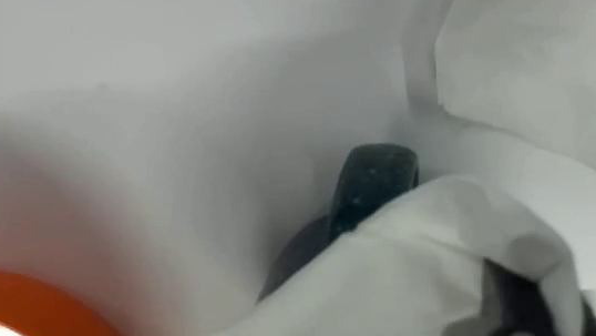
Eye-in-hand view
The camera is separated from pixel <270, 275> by 0.349 metres.
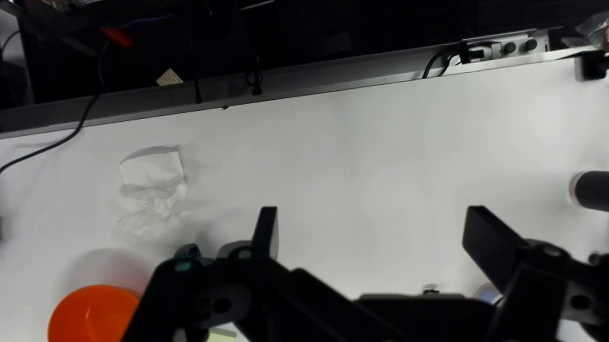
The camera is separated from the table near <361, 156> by 0.650 metres.
